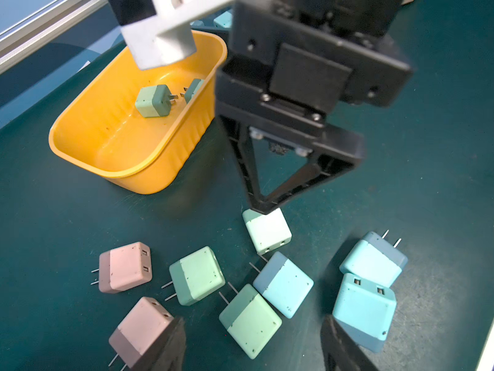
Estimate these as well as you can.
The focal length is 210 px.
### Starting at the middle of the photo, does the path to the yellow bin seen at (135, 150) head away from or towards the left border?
towards

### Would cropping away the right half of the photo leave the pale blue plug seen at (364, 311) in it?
no

